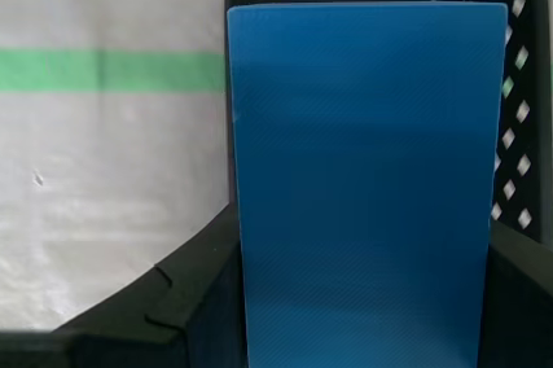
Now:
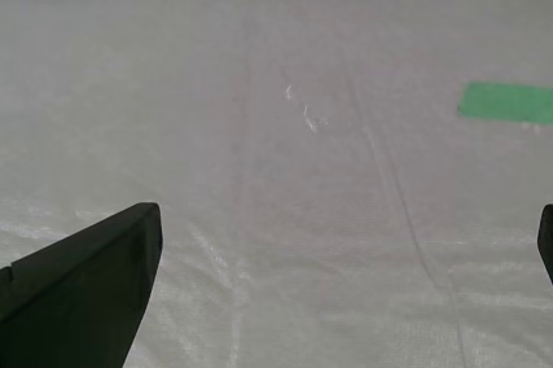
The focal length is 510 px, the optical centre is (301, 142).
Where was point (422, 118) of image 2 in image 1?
out of view
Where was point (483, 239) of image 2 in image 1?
out of view
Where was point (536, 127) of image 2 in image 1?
out of view
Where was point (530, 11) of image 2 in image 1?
out of view
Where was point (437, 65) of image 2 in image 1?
out of view
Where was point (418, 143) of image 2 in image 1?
out of view
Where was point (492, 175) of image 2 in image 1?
out of view
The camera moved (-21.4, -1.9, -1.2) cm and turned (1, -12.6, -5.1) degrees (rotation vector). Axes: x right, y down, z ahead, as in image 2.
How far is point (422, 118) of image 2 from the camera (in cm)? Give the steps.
In image 1: out of view, so can't triangulate
Depth by eye ~ 26.5 cm
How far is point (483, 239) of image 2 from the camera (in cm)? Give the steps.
In image 1: out of view, so can't triangulate
Depth by eye ~ 26.4 cm
